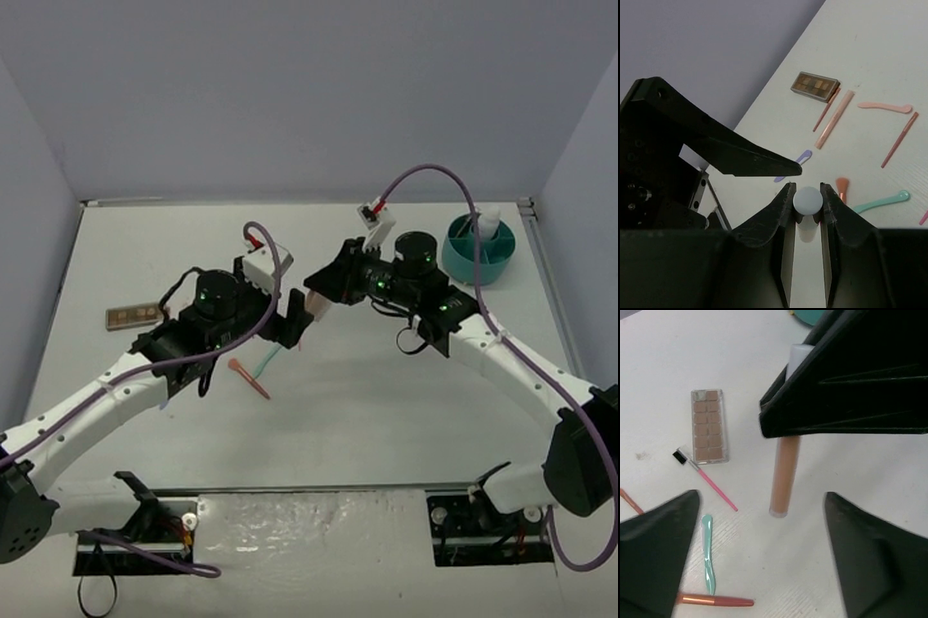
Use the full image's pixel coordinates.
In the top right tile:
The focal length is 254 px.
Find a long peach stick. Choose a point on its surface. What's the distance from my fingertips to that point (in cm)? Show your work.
Where the fingertips would meet: at (808, 188), depth ≈ 14.9 cm
Long peach stick: at (834, 118), depth ≈ 49.7 cm
Forward = object depth - fingertip depth = 49.7 - 14.9 = 34.8 cm
Right of the fingertips ≈ 5.1 cm
Down from the fingertips ≈ -8.7 cm
Straight-line distance = √(forward² + right² + down²) = √(34.8² + 5.1² + (-8.7)²) = 36.2 cm
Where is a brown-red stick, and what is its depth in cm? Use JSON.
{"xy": [899, 139], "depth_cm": 39.9}
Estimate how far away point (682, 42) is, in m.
0.57
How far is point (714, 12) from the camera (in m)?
0.58
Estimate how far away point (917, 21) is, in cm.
46.5
